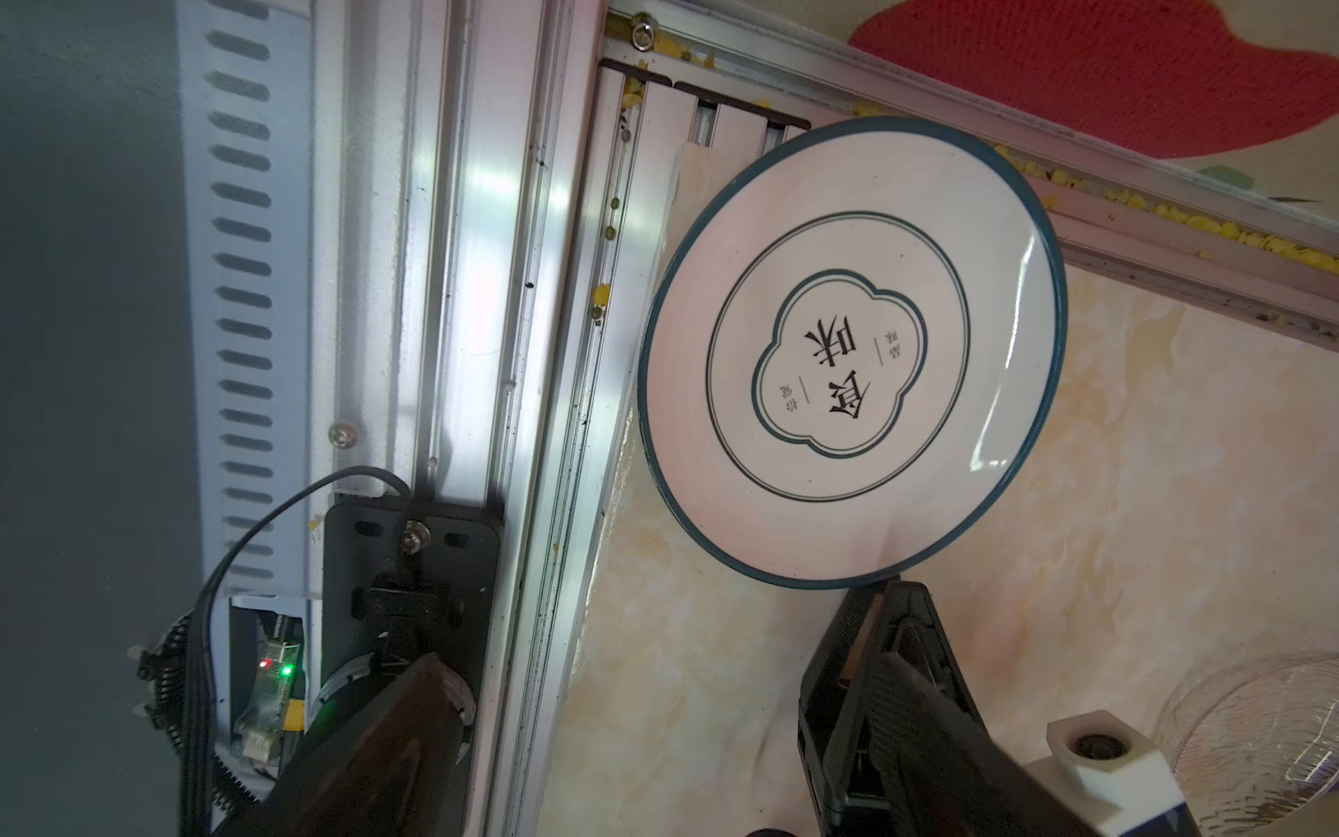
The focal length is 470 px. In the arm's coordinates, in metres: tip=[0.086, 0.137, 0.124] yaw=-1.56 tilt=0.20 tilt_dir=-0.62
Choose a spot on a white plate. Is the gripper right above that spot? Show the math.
White plate: pixel (853, 350)
Where the gripper would land: (623, 449)
Offset right in the image ≈ 0.097 m
Offset up in the image ≈ 0.040 m
Image right, in the arm's axes = (cos(yaw), sin(yaw)) = (cos(-1.56), sin(-1.56)) = (0.011, -1.000)
Image up, in the arm's axes = (-sin(yaw), cos(yaw)) = (1.000, 0.011)
Move = offset right × image right + offset up × image up = 0.097 × (0.011, -1.000) + 0.040 × (1.000, 0.011) = (0.041, -0.097) m
Target = tip + move = (0.086, 0.137) + (0.041, -0.097) = (0.127, 0.040) m
Length of the move = √(0.041² + (-0.097)²) = 0.105 m
Lined up (within 0.02 m)? 0.105 ≥ 0.02, so no
